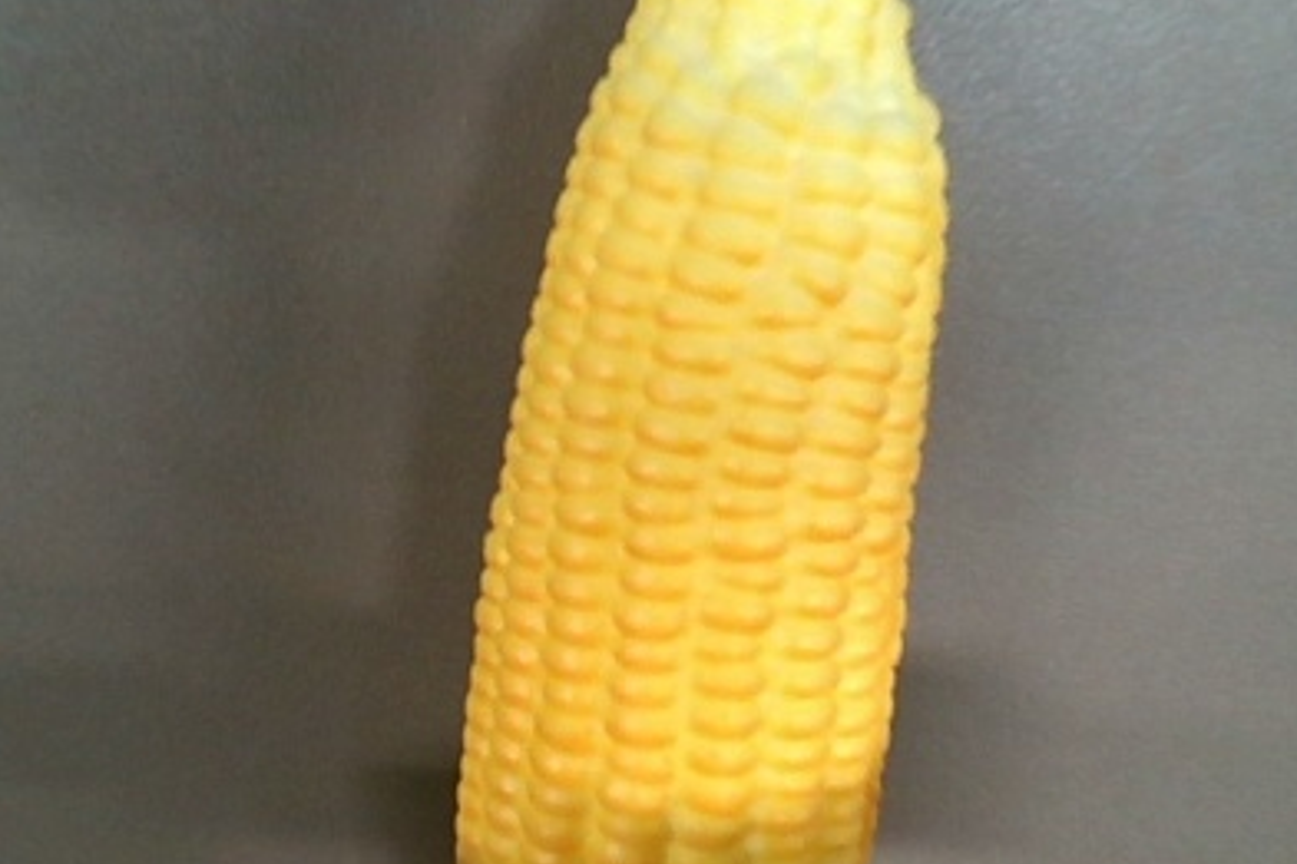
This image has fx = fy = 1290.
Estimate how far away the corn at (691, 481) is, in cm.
13.4
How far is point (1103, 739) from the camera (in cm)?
17.7
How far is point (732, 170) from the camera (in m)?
0.120
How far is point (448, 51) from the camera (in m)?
0.150
